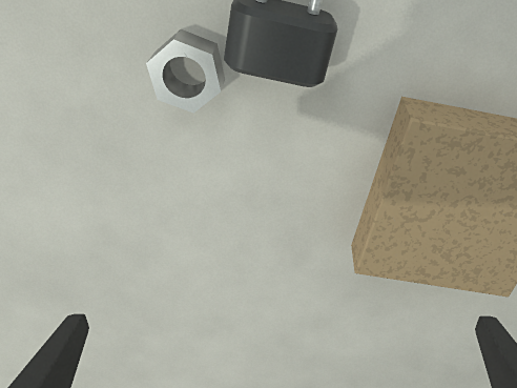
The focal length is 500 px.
In the direction the fingers point, how far is pixel (431, 271) ahead of the jaws, in cm? 8.7
Are my fingertips within 30 cm of the box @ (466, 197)? yes
What's the approach-axis offset to the plug from the fingertips, in cm? 8.7
How much space is there between your fingertips and the nut, in cm? 11.6
Forward distance along the gripper's axis, fingertips to pixel (151, 288), in cm? 11.3
What's the lateral misalignment of pixel (151, 288) relative to the jaws, in cm? Use signs: + is right. -7.4
Figure out whether pixel (431, 271) lies left or right of the hand. right
